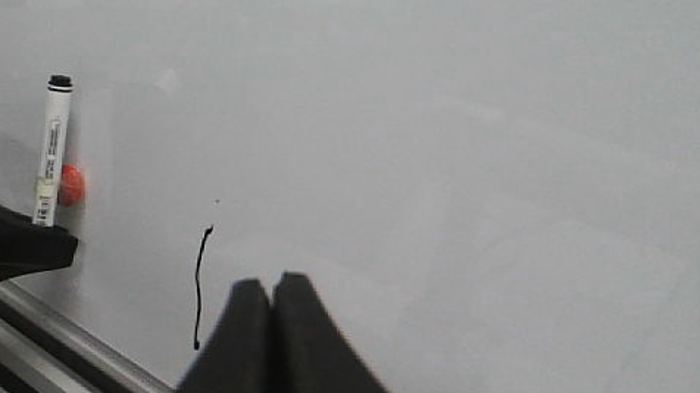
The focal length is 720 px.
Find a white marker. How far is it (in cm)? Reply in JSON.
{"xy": [61, 87], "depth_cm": 47.9}
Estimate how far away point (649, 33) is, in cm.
27.0
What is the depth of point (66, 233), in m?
0.497
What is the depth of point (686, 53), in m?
0.263
